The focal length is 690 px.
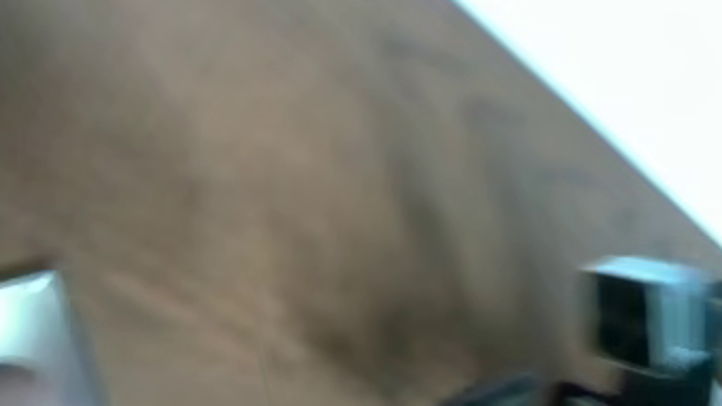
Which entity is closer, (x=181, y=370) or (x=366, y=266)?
(x=181, y=370)

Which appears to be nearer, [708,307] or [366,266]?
[708,307]

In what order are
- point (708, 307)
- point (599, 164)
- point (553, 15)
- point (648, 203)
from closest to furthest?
point (708, 307)
point (553, 15)
point (599, 164)
point (648, 203)

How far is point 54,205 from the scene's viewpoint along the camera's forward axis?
311 millimetres

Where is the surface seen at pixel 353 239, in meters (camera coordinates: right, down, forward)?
(-0.004, 0.023, 0.430)

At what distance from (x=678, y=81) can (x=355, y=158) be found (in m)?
0.369

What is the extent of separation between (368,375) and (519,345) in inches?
6.38

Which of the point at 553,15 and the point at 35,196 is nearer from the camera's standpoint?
the point at 35,196

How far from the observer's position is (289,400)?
0.364 metres

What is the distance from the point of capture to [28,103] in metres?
0.316

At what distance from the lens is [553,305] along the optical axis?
1.864ft

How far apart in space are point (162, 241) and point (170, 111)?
7.0 centimetres

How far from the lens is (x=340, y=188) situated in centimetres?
43.5

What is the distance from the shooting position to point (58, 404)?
0.279 m

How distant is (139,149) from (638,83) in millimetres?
492

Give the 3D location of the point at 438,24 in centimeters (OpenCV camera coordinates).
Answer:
(6.3, -14.3, 56.1)

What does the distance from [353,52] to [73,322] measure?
0.263 m

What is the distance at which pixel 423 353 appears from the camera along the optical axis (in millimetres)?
443

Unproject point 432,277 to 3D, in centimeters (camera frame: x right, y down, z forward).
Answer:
(4.9, 5.1, 47.1)

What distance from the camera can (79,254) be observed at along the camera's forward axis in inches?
12.26

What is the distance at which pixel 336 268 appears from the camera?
0.413 m

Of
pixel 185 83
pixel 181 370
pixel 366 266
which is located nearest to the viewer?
pixel 181 370

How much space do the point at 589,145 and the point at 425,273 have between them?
0.314 metres
